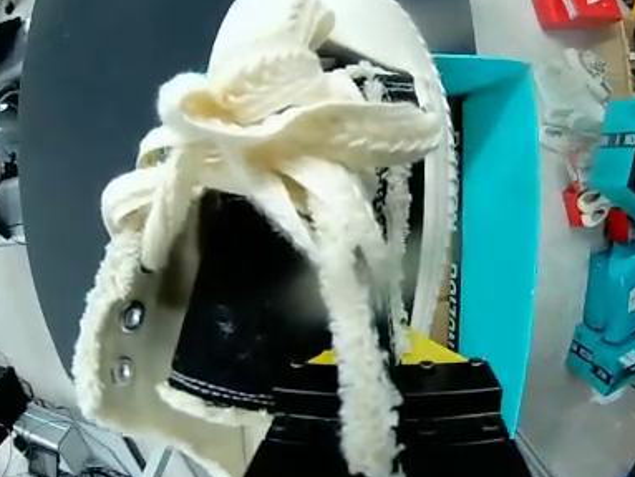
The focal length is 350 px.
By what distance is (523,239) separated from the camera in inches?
10.27

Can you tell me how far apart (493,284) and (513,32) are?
1192 millimetres

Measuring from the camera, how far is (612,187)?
820mm

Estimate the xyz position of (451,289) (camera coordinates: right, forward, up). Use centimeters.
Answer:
(16.1, 40.2, -6.4)

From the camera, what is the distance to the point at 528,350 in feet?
0.867

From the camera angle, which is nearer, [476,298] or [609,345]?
[476,298]

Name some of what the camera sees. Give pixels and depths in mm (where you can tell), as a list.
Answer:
- shoe (290,226)
- shoebox (496,226): 301 mm

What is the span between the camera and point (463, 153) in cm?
35.0

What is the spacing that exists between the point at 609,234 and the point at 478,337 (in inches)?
51.26

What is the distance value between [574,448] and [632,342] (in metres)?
0.963

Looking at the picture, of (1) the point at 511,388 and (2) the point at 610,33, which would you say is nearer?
(1) the point at 511,388

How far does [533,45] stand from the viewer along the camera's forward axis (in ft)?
3.264

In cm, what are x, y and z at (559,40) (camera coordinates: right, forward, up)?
(93.4, 97.8, 79.2)

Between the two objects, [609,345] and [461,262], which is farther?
[609,345]

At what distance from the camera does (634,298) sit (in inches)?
39.02

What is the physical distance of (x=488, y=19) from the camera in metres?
0.986

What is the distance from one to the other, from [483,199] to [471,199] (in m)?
0.023

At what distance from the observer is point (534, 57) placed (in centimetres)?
100.6
